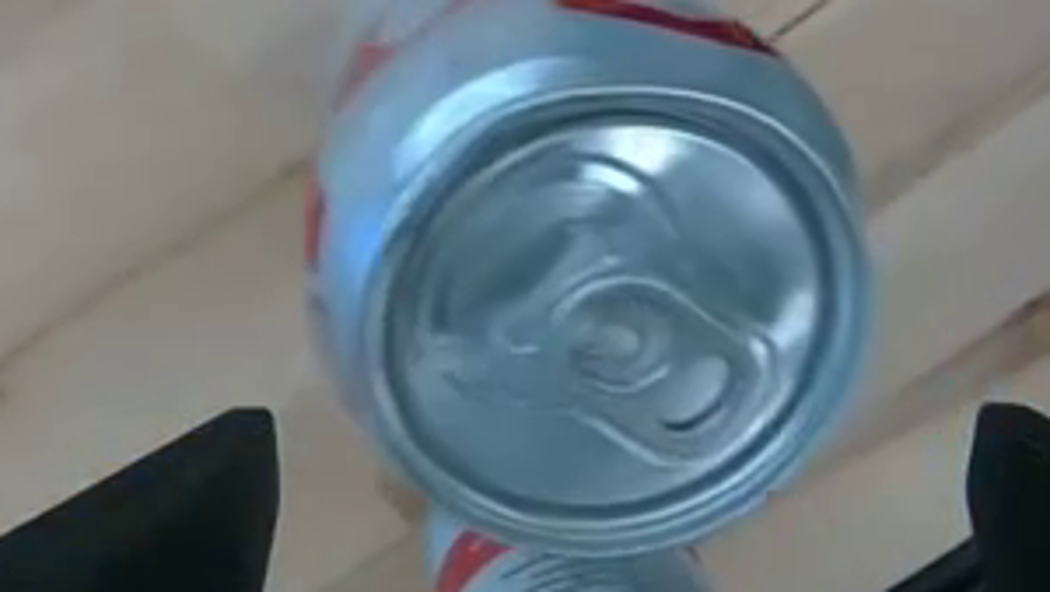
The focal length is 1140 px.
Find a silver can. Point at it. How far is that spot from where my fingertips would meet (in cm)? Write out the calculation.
Where the fingertips would meet: pixel (651, 479), depth ≈ 10.9 cm
Silver can: pixel (586, 243), depth ≈ 13.0 cm
Forward = object depth − fingertip depth = 13.0 − 10.9 = 2.1 cm
Right of the fingertips ≈ -0.5 cm
Down from the fingertips ≈ -2.3 cm
Distance = √(forward² + right² + down²) = √(2.1² + (-0.5)² + (-2.3)²) = 3.2 cm
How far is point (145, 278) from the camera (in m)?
0.242
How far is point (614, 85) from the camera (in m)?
0.121
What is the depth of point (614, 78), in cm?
12.1
